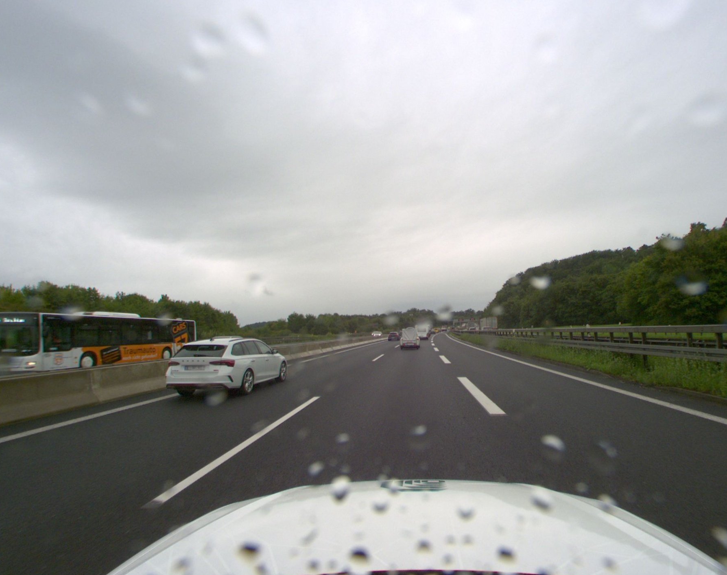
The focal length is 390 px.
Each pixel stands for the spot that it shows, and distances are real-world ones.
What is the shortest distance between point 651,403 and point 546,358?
12071mm

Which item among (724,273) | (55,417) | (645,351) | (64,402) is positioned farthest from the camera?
(724,273)

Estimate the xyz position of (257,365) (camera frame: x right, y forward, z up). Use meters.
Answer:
(-2.81, 10.91, -2.13)

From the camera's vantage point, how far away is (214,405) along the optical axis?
9.01m

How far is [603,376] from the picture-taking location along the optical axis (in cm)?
1226

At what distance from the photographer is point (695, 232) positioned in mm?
39758

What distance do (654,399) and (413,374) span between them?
7.75m

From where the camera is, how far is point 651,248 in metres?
46.0

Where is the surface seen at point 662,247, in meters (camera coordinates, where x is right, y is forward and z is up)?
(36.96, 45.63, 4.92)

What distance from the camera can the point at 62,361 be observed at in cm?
1939

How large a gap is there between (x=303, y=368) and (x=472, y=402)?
10.6m

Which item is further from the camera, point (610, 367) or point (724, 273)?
point (724, 273)

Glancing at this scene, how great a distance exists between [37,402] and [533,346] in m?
20.9

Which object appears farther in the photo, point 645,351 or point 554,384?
point 645,351

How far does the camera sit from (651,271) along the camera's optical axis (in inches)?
1911

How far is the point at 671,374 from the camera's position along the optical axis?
8996mm

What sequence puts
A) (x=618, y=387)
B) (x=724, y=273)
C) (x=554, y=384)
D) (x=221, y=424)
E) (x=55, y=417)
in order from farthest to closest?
(x=724, y=273)
(x=554, y=384)
(x=618, y=387)
(x=55, y=417)
(x=221, y=424)

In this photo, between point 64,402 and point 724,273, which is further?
point 724,273

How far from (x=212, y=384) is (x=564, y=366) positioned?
13916 millimetres

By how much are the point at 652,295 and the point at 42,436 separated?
57536 millimetres

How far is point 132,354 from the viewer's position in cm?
2339

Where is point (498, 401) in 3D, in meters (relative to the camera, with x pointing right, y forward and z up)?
(2.92, 7.98, -2.42)

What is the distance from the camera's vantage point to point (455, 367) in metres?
15.5
